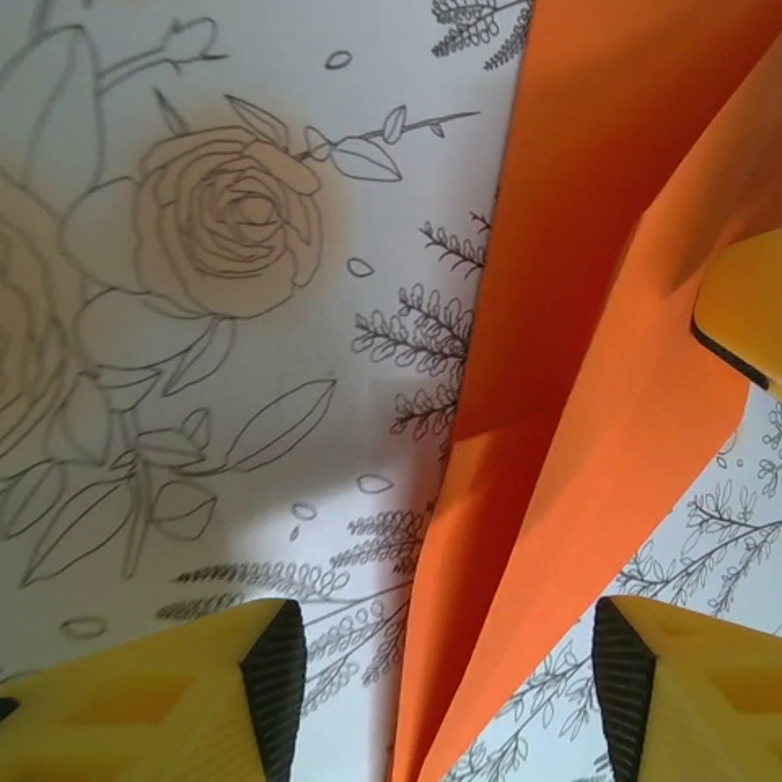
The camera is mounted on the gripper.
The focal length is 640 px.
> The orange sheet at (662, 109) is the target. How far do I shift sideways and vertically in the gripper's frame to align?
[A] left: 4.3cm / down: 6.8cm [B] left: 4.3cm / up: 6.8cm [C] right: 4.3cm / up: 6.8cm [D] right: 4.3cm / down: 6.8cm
C
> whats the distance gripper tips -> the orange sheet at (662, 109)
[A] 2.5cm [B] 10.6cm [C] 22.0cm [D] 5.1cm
B
